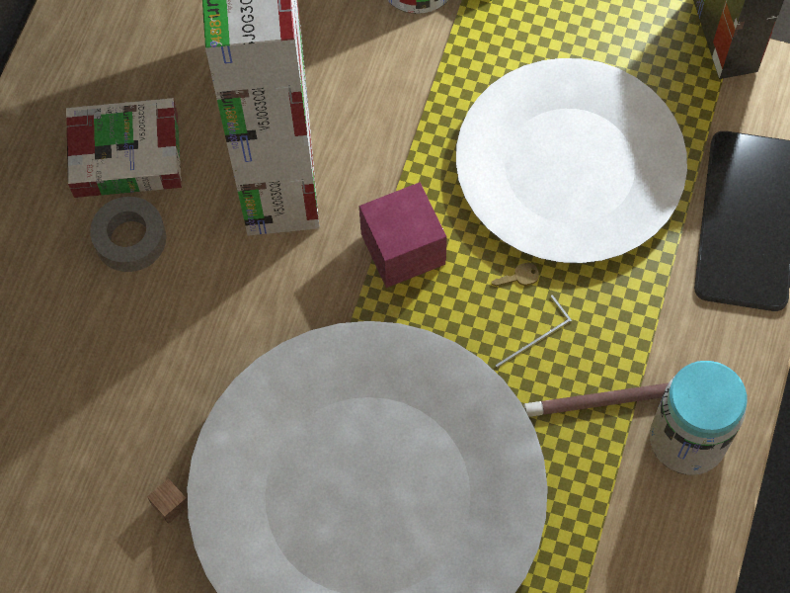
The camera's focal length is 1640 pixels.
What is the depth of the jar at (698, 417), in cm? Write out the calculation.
Actual size: about 5.7 cm
Endpoints: (662, 399), (734, 435)
Apparent size = sqrt((734 - 662)^2 + (435 - 399)^2) = 80 px
Depth = focal length * actual size / apparent size = 1640 * 5.7 / 80 = 116.8 cm
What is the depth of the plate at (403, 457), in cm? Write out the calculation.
Actual size: about 26.5 cm
Endpoints: (192, 457), (543, 457)
Apparent size = 543 - 192 = 351 px
Depth = focal length * actual size / apparent size = 1640 * 26.5 / 351 = 123.8 cm
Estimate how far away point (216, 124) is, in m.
1.376
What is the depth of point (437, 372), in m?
1.268
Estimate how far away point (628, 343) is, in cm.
129.0
